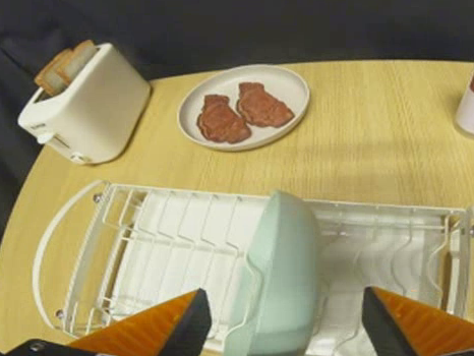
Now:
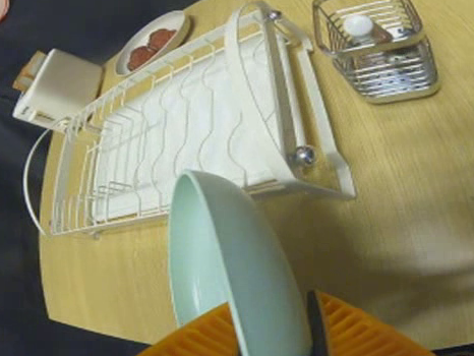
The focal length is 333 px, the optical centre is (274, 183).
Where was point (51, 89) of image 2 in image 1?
[83, 108]
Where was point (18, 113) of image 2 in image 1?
[31, 123]
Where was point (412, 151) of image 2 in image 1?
out of view
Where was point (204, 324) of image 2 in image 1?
on the gripper
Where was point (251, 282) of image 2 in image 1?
moved
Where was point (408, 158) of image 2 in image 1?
out of view
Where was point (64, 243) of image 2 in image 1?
[48, 311]
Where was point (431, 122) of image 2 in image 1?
out of view
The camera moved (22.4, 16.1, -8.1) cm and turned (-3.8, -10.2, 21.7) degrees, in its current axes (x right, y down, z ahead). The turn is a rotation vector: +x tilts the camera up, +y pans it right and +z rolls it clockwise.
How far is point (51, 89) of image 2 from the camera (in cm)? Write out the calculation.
In image 1: (83, 108)
Lens distortion: too large to triangulate
Depth ≈ 53.8 cm
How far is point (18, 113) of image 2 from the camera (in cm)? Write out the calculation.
In image 1: (31, 123)
Lens distortion: too large to triangulate
Depth ≈ 53.4 cm
